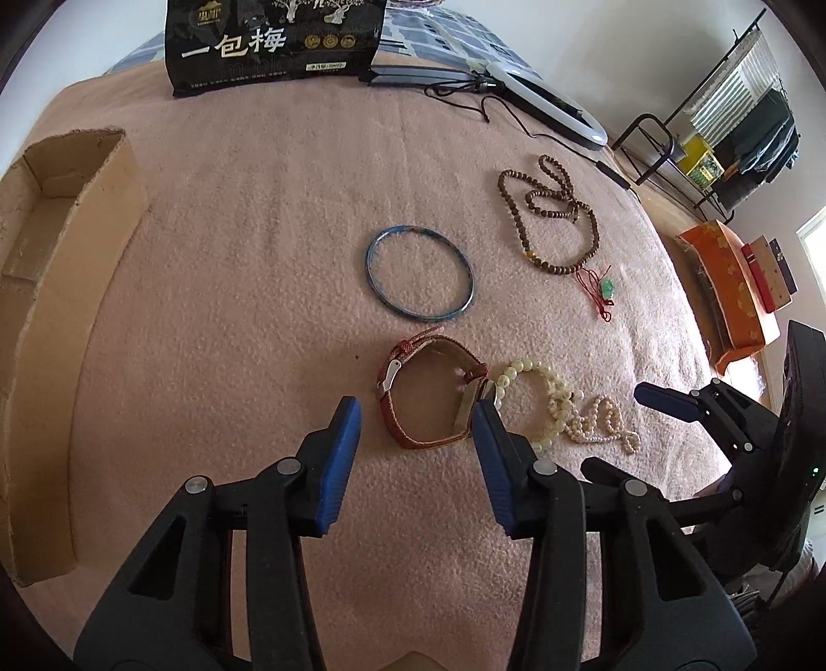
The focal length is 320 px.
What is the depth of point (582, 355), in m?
0.213
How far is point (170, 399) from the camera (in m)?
0.121
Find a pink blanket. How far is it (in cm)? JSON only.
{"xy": [239, 318], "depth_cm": 14.9}
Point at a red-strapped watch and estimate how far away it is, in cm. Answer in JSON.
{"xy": [477, 385], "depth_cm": 16.1}
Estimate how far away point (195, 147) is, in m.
0.182
